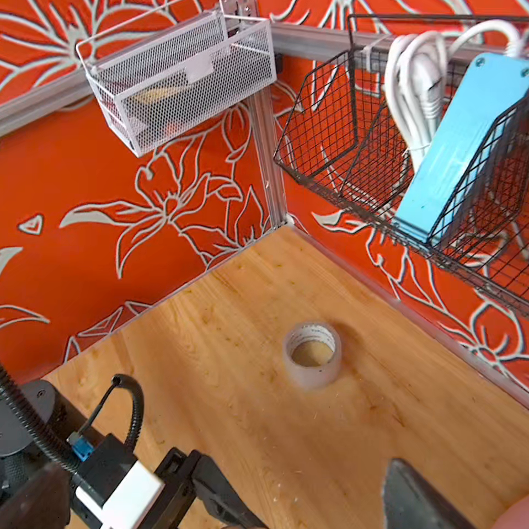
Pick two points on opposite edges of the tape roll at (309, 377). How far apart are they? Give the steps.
True span ~ 10.3 cm
Opposite edges: (312, 322), (312, 389)
Span in the image = 389 - 322 = 67 px
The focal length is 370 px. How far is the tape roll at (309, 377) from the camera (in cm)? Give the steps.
Depth = focal length * true span / span in the image = 370 * 10.3 / 67 = 56.9 cm
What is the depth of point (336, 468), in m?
0.506
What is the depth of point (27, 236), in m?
0.663
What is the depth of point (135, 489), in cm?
22.5
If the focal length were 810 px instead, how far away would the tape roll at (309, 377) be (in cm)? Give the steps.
Depth = focal length * true span / span in the image = 810 * 10.3 / 67 = 124.5 cm
